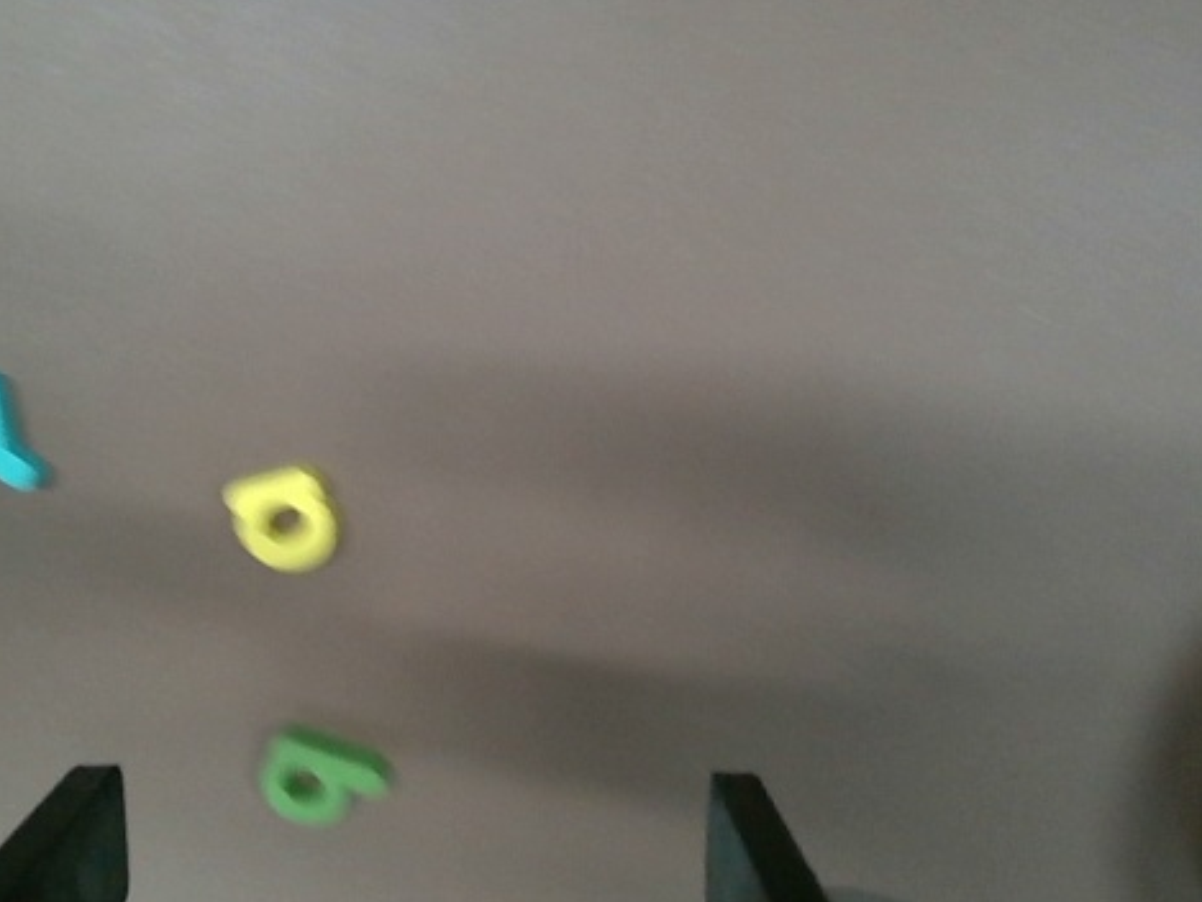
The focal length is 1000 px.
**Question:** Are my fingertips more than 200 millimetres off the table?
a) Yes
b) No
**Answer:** b

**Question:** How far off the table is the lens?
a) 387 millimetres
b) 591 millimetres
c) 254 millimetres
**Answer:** c

